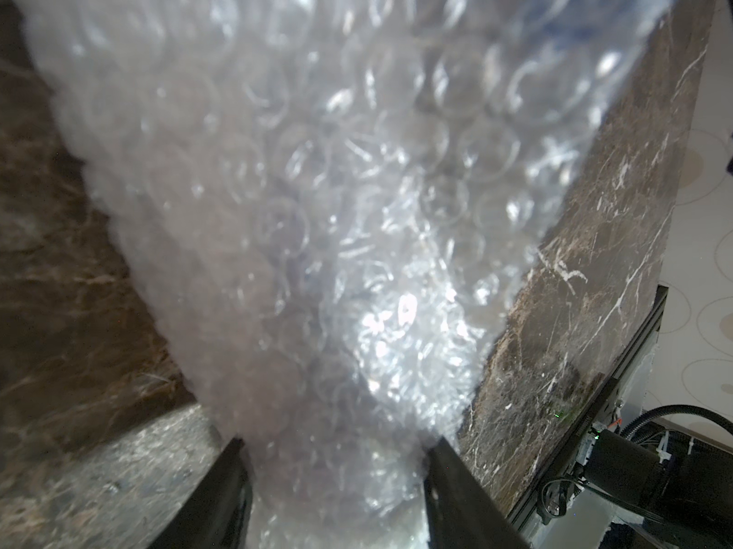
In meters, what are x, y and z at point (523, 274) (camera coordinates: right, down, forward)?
(0.109, 0.000, 0.229)

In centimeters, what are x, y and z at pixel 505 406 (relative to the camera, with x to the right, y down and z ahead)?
(11.0, 10.0, 26.1)

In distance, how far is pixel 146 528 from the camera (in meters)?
0.098

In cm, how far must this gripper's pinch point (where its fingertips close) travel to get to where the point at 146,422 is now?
6.1

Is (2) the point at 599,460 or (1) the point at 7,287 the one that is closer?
(1) the point at 7,287

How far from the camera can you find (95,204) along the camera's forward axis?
7.2cm

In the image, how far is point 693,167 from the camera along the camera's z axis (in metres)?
0.478

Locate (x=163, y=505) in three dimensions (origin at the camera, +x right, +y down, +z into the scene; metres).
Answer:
(-0.070, 0.075, 0.100)

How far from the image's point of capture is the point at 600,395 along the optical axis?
17.33 inches

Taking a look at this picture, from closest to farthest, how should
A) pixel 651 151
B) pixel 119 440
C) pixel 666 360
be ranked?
1. pixel 119 440
2. pixel 651 151
3. pixel 666 360

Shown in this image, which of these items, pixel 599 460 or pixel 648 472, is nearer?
pixel 648 472

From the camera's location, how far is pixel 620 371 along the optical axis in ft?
1.562

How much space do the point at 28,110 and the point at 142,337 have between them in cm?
5.8

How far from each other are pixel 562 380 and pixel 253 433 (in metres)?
0.345

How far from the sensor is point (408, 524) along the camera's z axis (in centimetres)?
8.7

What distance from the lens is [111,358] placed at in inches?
3.20

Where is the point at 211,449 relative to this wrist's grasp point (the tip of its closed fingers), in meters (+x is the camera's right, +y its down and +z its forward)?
(-0.047, 0.009, 0.012)

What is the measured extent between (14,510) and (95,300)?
0.058 meters

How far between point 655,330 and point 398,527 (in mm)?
668

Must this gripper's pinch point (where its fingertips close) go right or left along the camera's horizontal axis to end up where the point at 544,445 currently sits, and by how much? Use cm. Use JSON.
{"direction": "right", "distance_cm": 19.6}

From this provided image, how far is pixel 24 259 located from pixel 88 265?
0.012 meters

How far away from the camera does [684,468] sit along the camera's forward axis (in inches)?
13.79

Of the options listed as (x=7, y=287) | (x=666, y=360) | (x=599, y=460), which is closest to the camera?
(x=7, y=287)

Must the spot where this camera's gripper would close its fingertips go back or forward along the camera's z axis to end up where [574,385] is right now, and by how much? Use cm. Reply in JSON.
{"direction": "forward", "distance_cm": 27.2}

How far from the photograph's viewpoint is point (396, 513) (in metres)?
0.085

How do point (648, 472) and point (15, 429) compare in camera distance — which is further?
point (648, 472)

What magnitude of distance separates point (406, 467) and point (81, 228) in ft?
0.333
